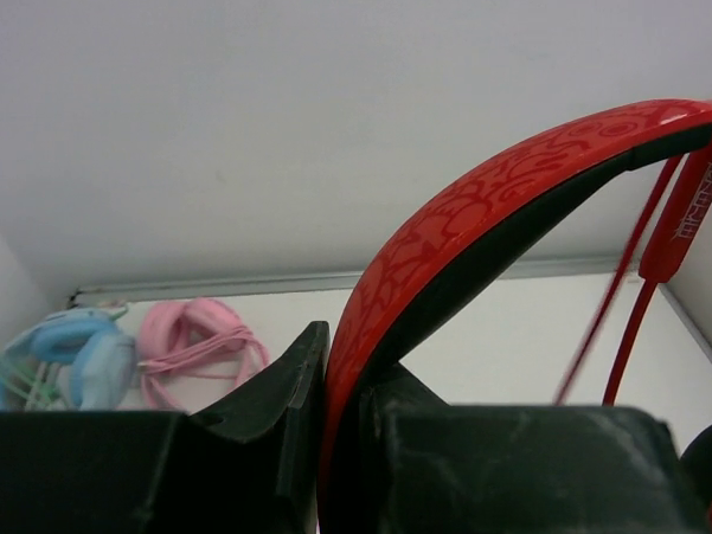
Question: From the camera, how far is point (301,297)?
1: 7.0 inches 2: 11.8 inches 3: 33.2 inches 4: 19.8 inches
Answer: 3

Question: Could you estimate how far point (572,141) is from the camera?
1: 3.4 inches 2: 8.0 inches 3: 5.2 inches
Answer: 1

Question: Is point (254,360) farther from the camera than point (273,211)?
1: Yes 2: No
Answer: 2

Question: I'd like the distance from the camera to point (562,495).
1: 0.7 inches 2: 0.2 inches 3: 1.2 inches 4: 0.4 inches
Answer: 3

Question: please estimate depth for point (302,320)
1: 59.8 inches 2: 31.9 inches
Answer: 2

Question: Estimate the camera's range to point (23,360).
1: 51.3 inches 2: 26.7 inches 3: 13.9 inches 4: 7.2 inches
Answer: 2

Question: Find the real distance, not the image one, between point (302,320) and point (254,360).
1: 5.5 inches 2: 0.7 inches 3: 2.7 inches 4: 1.4 inches
Answer: 1

Question: Work out how far point (562,495) is from point (572,141).
1: 5.7 inches 2: 2.9 inches 3: 2.1 inches 4: 4.1 inches
Answer: 2

